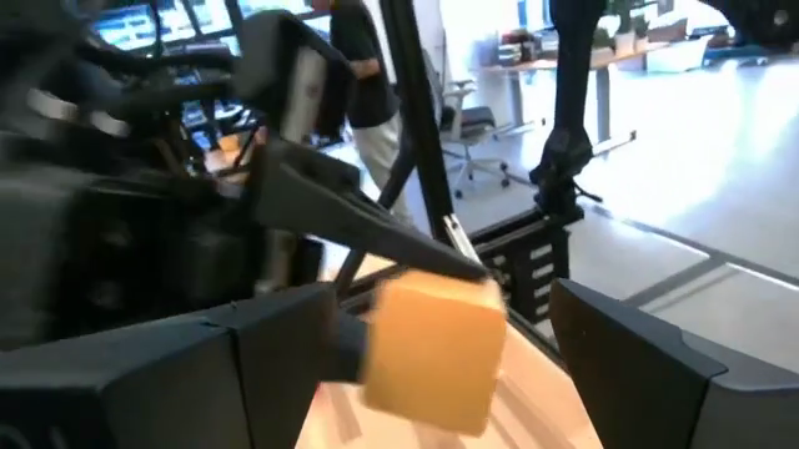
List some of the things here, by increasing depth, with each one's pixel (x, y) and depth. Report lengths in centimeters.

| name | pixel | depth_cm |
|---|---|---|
| wooden desk | [536, 404] | 42.6 |
| wooden desk | [602, 59] | 303.9 |
| green potted plant | [639, 25] | 313.7 |
| office chair | [467, 127] | 333.2 |

